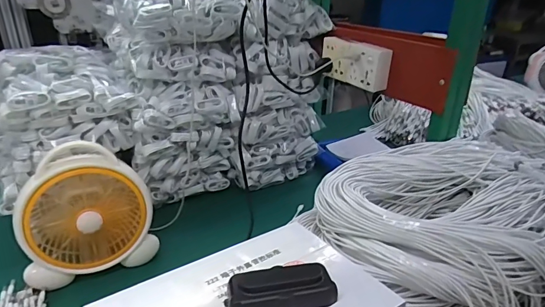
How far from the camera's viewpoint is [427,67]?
739 mm

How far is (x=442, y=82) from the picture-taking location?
0.71 meters

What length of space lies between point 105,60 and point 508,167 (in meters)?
0.92

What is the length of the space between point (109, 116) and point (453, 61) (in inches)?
26.65

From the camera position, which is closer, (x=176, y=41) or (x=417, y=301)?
(x=417, y=301)

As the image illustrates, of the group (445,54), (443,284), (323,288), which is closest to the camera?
(323,288)

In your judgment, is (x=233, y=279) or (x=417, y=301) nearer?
(x=233, y=279)

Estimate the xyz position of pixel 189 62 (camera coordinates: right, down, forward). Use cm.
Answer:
(-18.1, -19.9, 87.3)

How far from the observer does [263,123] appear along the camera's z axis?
0.95 m

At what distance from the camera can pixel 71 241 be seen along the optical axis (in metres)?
0.76

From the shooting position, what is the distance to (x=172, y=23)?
31.67 inches

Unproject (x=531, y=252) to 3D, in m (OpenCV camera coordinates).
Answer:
(0.346, 0.133, 0.500)

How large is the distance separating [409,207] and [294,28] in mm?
491

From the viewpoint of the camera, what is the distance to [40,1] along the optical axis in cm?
199.1

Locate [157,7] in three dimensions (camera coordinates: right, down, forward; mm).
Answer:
(-225, -288, 795)

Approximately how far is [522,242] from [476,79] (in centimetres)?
120.3

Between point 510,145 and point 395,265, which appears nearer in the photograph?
point 395,265

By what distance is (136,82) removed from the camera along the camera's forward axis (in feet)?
2.90

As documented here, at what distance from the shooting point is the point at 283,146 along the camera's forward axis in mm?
1032

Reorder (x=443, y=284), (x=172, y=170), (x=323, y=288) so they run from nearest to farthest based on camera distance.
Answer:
1. (x=323, y=288)
2. (x=443, y=284)
3. (x=172, y=170)

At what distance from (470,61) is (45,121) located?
2.662ft

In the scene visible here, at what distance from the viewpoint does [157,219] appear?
922 mm

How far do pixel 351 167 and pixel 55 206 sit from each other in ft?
1.82
